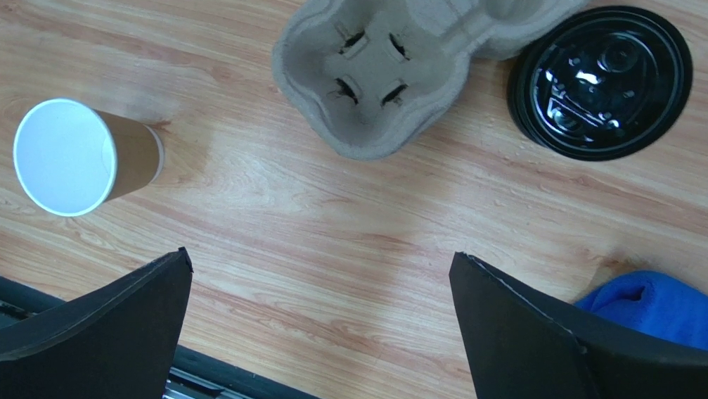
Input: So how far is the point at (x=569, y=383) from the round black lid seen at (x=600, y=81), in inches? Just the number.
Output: 10.4
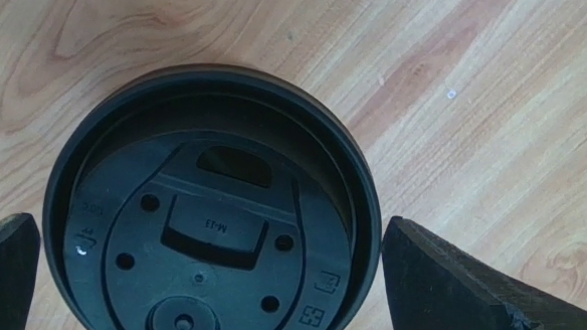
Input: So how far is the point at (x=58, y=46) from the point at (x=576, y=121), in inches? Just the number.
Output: 7.9
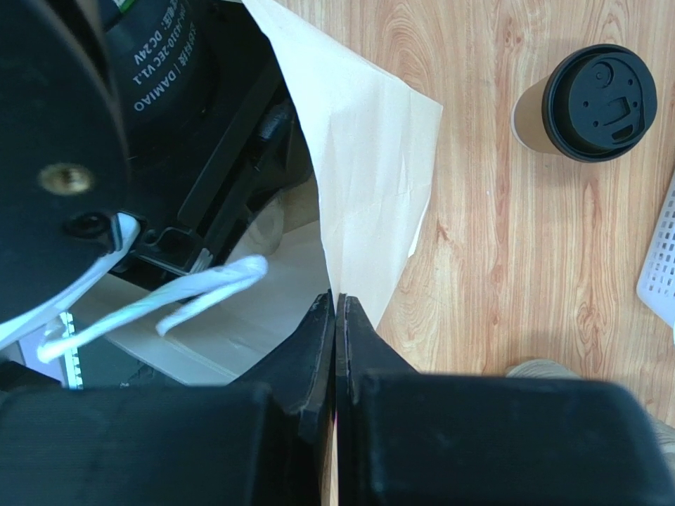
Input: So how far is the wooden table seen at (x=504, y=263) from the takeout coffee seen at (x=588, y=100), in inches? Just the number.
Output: 7.0
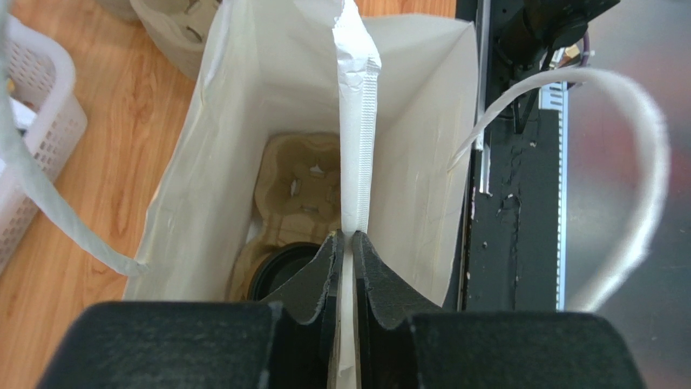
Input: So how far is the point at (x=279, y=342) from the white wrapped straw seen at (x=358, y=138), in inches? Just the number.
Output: 3.5
